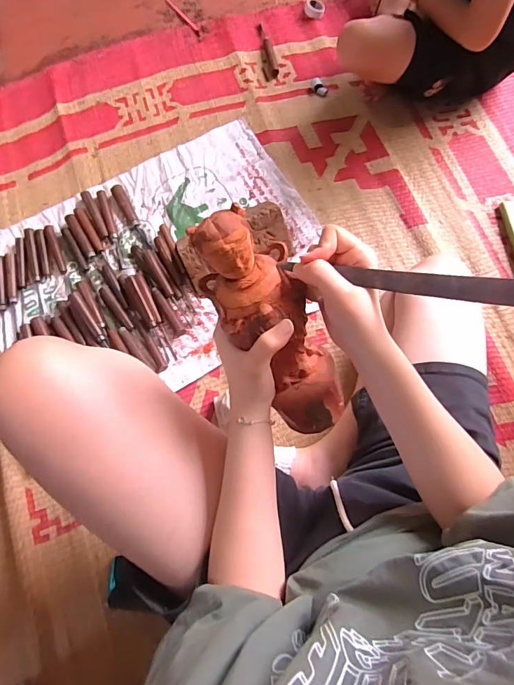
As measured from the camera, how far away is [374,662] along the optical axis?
278 millimetres

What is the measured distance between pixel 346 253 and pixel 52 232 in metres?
0.720

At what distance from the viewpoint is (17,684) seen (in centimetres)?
65.4

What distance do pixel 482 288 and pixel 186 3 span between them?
3.666 ft

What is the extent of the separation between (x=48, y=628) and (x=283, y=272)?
69.2cm

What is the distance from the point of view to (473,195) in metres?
0.797

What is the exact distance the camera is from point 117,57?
36.90 inches

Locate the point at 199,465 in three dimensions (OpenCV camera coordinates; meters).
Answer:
(-0.058, 0.123, 0.425)

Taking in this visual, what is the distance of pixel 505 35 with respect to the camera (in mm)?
693

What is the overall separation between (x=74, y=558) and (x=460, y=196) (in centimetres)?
96.7

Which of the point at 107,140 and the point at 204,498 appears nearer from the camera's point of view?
the point at 204,498

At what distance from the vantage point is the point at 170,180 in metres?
0.850

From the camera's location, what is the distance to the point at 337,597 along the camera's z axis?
0.352m

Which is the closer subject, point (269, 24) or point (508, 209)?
point (508, 209)

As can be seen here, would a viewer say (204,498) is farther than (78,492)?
Yes

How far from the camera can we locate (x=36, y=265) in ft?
2.688

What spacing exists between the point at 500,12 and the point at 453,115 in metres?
0.237

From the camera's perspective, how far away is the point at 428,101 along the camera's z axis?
2.732 feet

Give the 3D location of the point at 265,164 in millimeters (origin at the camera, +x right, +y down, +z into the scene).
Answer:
(19, -379, 832)

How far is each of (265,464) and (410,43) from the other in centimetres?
76.8

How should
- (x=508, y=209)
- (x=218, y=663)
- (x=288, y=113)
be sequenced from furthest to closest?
1. (x=288, y=113)
2. (x=508, y=209)
3. (x=218, y=663)

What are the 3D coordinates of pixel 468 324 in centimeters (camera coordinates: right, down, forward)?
(31.9, -2.9, 60.0)

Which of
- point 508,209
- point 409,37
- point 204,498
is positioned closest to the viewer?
point 204,498
